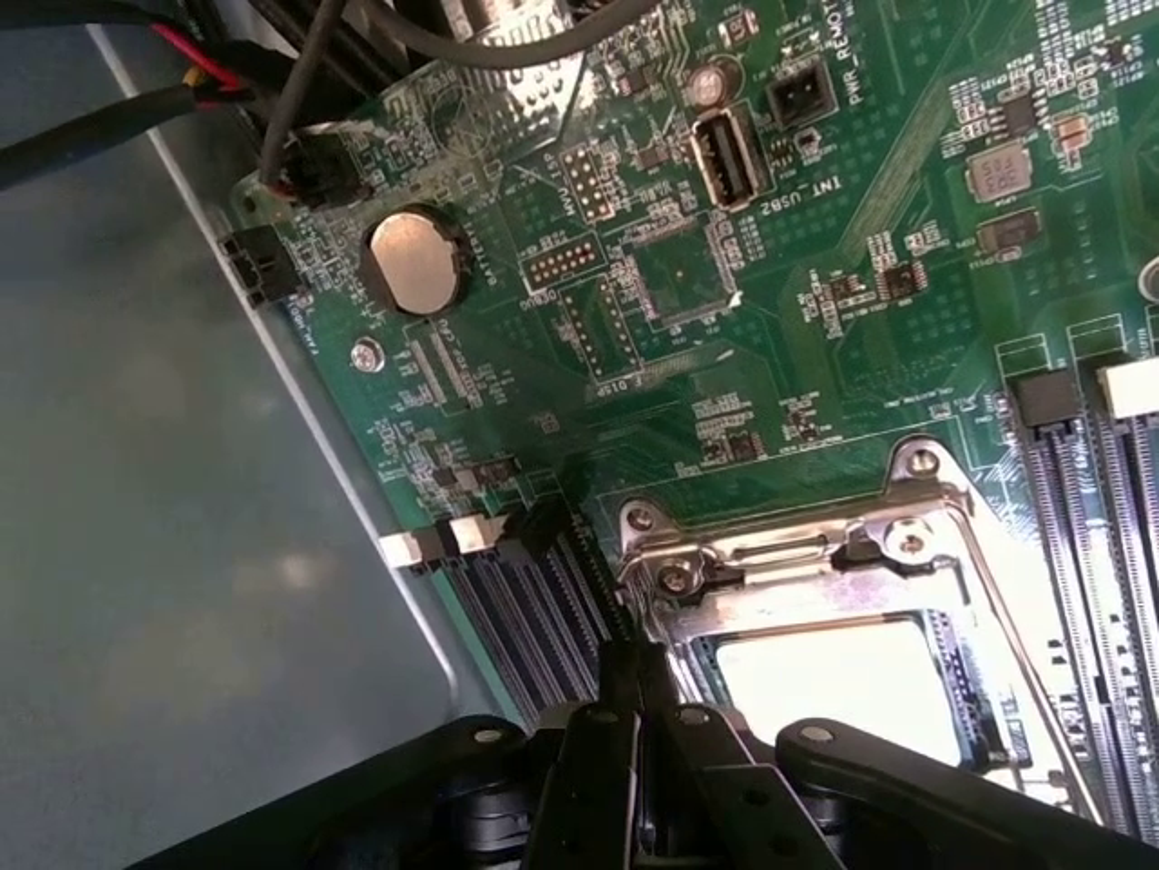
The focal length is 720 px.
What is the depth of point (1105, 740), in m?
0.137
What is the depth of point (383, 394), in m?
0.165
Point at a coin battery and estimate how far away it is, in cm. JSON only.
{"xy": [419, 260], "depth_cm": 14.0}
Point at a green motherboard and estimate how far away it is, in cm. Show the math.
Pixel: (725, 289)
Opposite edges: (303, 274), (1136, 274)
Apparent size = 1136 - 303 = 833 px
Real size ≈ 15.4 cm
Depth = focal length · real size / apparent size = 720 · 15.4 / 833 = 13.3 cm
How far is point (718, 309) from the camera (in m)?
0.129
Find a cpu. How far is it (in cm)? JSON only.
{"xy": [848, 680], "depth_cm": 14.4}
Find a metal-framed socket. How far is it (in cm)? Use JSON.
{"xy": [781, 562], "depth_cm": 14.0}
